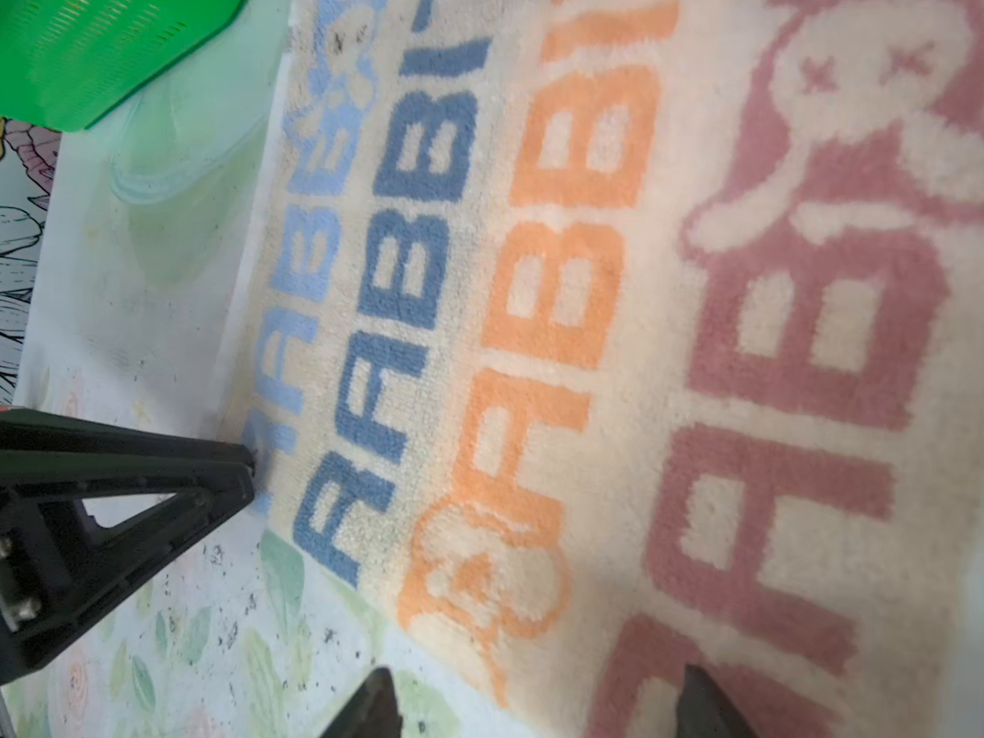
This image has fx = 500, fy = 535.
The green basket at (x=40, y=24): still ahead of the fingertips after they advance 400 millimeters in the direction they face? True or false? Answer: false
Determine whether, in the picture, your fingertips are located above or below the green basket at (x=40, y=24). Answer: below
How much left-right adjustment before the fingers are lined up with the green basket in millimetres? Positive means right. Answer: -260
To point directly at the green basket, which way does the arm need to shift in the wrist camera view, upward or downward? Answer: up
